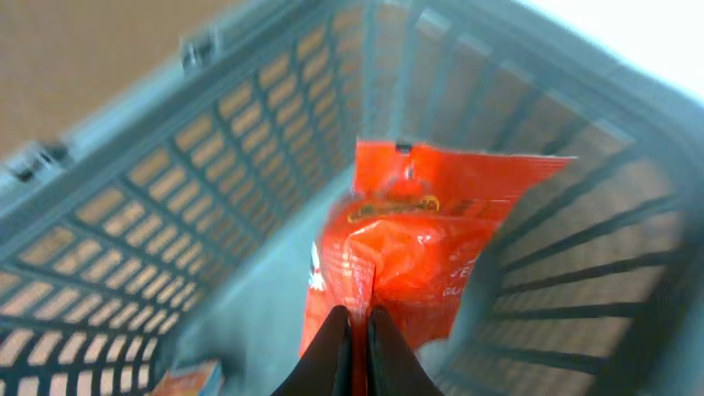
the surface at <273, 273> vs the surface at <184, 44>, which is further away
Answer: The surface at <273, 273>
Depth check: which is nearer the camera, the surface at <464, 311> or the surface at <248, 168>?
Answer: The surface at <248, 168>
Of the surface at <239, 42> and the surface at <309, 210>, is the latter farther from the camera?
Answer: Yes
Please determine how far apart the surface at <273, 273> and the surface at <460, 354> are.
Answer: Roughly 8.4 inches
Please tell me the depth of the surface at <460, 354> as seen from the camera.
Answer: Roughly 13.6 inches
How far off is the surface at <184, 44> from the surface at <239, 42>?
Answer: Roughly 1.3 inches
